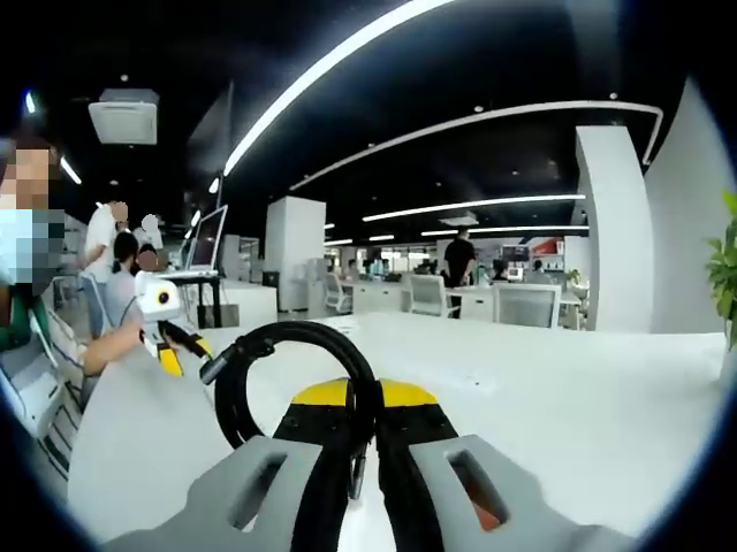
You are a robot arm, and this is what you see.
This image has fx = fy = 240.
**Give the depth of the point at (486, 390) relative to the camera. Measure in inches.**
roughly 14.3in

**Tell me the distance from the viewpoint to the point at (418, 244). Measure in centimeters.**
roughly 516.4cm

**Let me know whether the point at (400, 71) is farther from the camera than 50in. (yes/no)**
yes

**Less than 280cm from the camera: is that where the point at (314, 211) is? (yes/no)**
no

